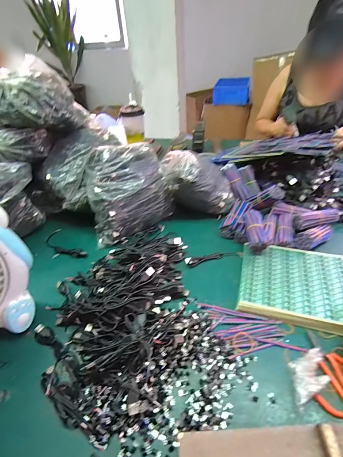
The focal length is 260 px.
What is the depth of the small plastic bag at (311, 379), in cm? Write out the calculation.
Edges: (290, 362), (302, 409)
True size ≈ 6.8 cm
Size in the image = √((302 − 290)² + (409 − 362)²) = 49 px
Distance from the camera = focal length × true size / size in the image = 260 × 6.8 / 49 = 36.1 cm
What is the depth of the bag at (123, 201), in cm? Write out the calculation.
Edges: (101, 146), (122, 240)
True size ≈ 24.0 cm
Size in the image = √((122 − 101)² + (240 − 146)²) = 96 px
Distance from the camera = focal length × true size / size in the image = 260 × 24.0 / 96 = 65.0 cm
